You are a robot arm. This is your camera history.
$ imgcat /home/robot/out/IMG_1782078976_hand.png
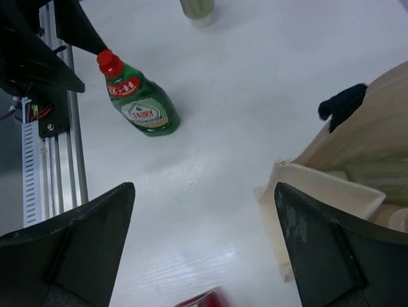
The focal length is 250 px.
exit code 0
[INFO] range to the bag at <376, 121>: 28.8 cm
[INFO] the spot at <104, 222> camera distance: 10.7 cm
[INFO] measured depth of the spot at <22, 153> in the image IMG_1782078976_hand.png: 54.4 cm
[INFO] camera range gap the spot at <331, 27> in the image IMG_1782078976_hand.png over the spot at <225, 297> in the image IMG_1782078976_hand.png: 11.0 cm
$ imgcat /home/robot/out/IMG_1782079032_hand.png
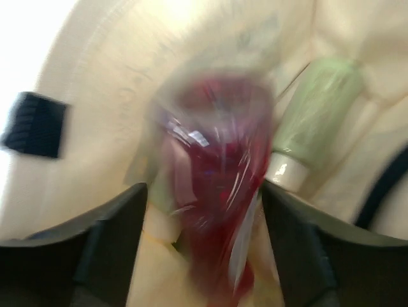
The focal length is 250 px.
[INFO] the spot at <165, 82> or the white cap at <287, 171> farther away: The white cap at <287, 171>
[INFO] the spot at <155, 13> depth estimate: 19.4 cm
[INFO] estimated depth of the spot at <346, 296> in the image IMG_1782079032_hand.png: 6.5 cm
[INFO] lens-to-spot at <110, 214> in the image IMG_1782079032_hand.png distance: 9.5 cm
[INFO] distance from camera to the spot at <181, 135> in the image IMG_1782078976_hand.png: 48.7 cm
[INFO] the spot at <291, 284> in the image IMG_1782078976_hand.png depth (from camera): 37.8 cm
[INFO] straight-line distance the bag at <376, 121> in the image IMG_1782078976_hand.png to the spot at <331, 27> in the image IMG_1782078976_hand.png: 31.1 cm
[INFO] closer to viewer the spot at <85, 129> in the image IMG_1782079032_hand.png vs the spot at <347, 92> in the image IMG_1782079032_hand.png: The spot at <85, 129> in the image IMG_1782079032_hand.png
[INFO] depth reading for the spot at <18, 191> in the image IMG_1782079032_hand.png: 14.6 cm
